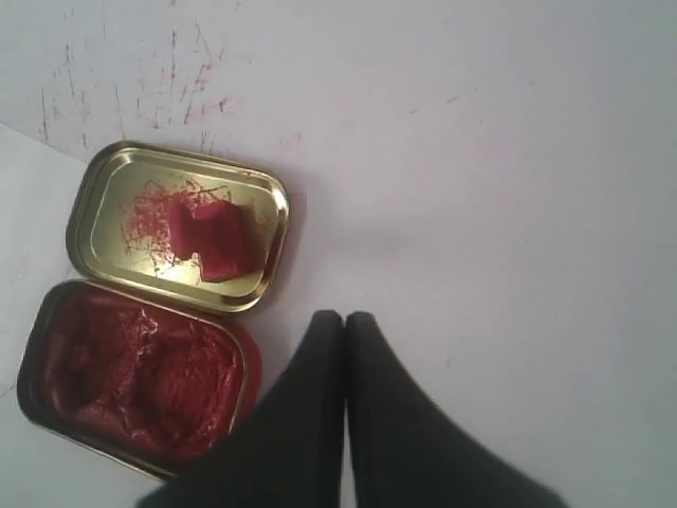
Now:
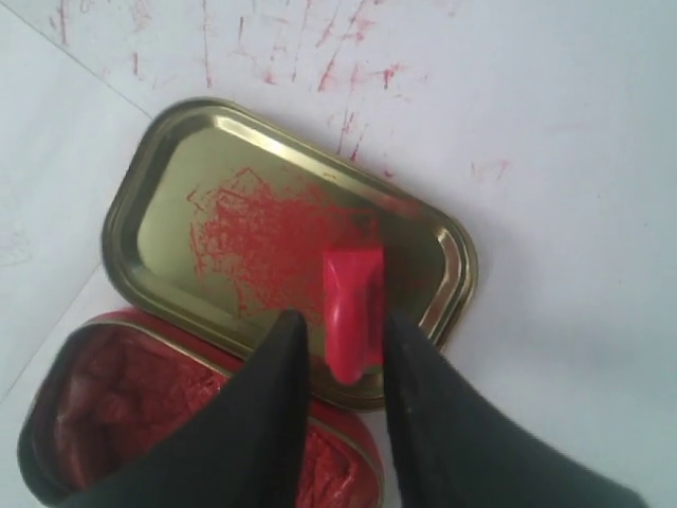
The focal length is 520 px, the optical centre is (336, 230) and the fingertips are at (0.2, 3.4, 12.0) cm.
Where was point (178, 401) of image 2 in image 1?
[121, 342]
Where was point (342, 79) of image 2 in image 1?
[196, 114]
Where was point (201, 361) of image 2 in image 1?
[129, 296]
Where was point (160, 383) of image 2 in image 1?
[108, 332]
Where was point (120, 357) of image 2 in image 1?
[81, 316]
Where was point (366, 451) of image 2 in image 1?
[240, 341]
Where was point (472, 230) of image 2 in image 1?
[287, 179]
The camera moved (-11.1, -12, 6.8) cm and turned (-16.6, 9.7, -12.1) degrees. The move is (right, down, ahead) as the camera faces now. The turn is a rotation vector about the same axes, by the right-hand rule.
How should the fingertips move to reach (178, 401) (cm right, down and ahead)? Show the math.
Same point in image 1: (121, 342)
Lens distortion: small
Without the rotation = (121, 342) rotated by (16.6, -9.7, 12.1) degrees = (7, 132)
Parallax in y = 132 - 401 = -269 px
Pixels from centre = 132 - 230 = -98 px
Depth = (focal length * move down - pixels from centre * move ahead) / parallax = (520 * (-12) - (-98) * 6.8) / (-269) = (-6240 - (-666.4)) / (-269) = -5573.6 / (-269) = 20.7 cm
Right of the camera = (x - centre x) * depth / focal length = (178 - 336) * 20.7 / 520 = -6.3 cm
Down from the camera = (y - centre y) * depth / focal length = (401 - 230) * 20.7 / 520 = 6.8 cm
From the fingertips = (right, down, depth) - fingertips = (-6.3, 6.8, 20.7) - (0.2, 3.4, 12.0) = (-6.5, 3.4, 8.7) cm
Is that point where the fingertips would close? no
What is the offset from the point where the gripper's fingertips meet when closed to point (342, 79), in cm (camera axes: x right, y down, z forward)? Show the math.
Same point in image 1: (196, 114)
Lens distortion: small
Without the rotation = (196, 114) rotated by (16.6, -9.7, 12.1) degrees = (122, -118)
Parallax in x = 122 - 342 = -220 px
Pixels from centre = 122 - 336 = -214 px
Depth = (focal length * move right - pixels from centre * move ahead) / parallax = (520 * (-11.1) - (-214) * 6.8) / (-220) = (-5772 - (-1455.2)) / (-220) = -4316.8 / (-220) = 19.6 cm
Right of the camera = (x - centre x) * depth / focal length = (342 - 336) * 19.6 / 520 = 0.2 cm
Down from the camera = (y - centre y) * depth / focal length = (79 - 230) * 19.6 / 520 = -5.7 cm
From the fingertips = (right, down, depth) - fingertips = (0.2, -5.7, 19.6) - (0.2, 3.4, 12.0) = (0.0, -9.1, 7.6) cm
Is that point where the fingertips would close? no
